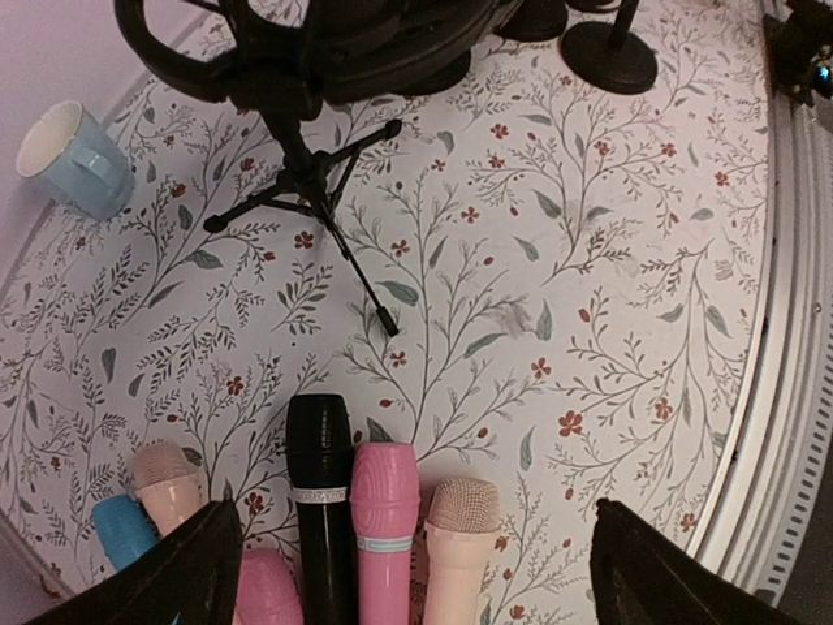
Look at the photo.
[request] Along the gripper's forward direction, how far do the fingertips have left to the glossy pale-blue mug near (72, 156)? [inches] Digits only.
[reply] 9.4
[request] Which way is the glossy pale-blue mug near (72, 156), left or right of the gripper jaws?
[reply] left
